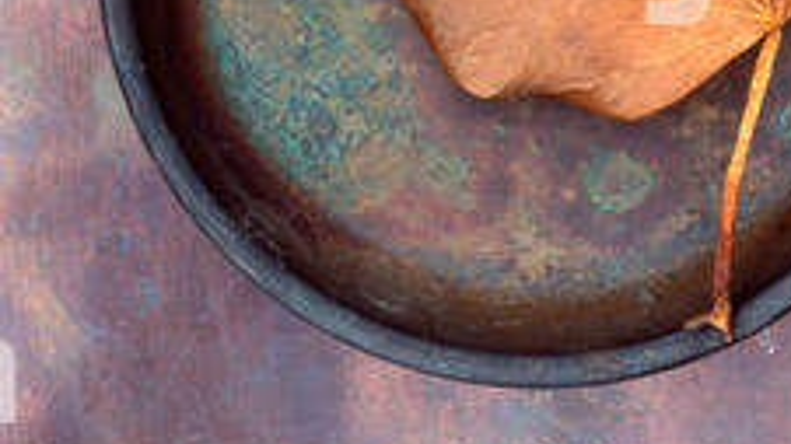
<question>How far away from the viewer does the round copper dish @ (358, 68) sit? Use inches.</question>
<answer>16.6 in</answer>
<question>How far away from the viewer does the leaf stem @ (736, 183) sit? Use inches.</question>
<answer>16.0 in</answer>
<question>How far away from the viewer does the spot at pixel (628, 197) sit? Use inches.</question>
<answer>16.6 in</answer>
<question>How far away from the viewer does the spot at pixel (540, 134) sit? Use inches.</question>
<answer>16.6 in</answer>
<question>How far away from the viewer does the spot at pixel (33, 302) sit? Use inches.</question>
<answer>17.3 in</answer>
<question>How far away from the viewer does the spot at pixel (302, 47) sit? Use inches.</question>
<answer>16.6 in</answer>
